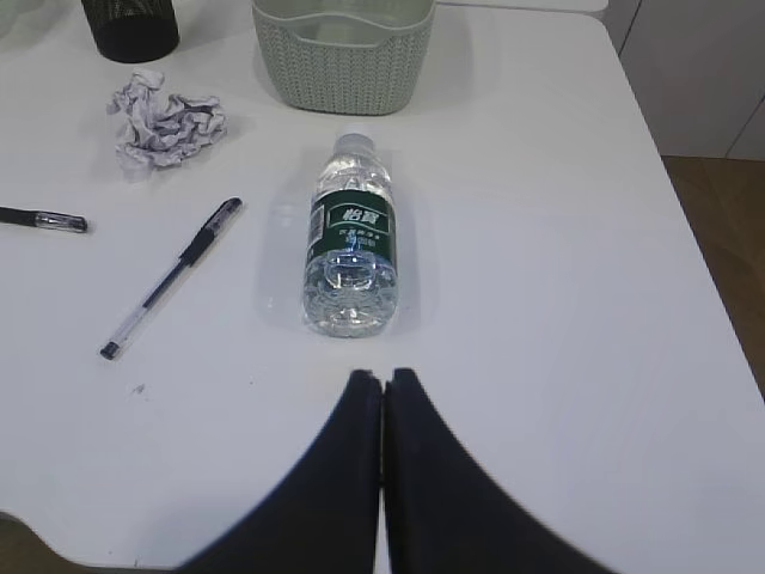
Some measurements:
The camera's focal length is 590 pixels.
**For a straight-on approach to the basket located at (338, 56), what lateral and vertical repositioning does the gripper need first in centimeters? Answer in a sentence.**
2.5 centimeters to the left and 2.9 centimeters up should do it.

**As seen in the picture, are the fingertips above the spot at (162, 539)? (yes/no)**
Yes.

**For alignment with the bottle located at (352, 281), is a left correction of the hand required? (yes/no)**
Yes.

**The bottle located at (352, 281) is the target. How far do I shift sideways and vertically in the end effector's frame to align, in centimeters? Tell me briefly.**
It's 1.3 centimeters to the left and 8.2 centimeters down.

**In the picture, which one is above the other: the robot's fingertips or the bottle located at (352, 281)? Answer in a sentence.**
The bottle located at (352, 281) appears above the robot's fingertips in the picture.

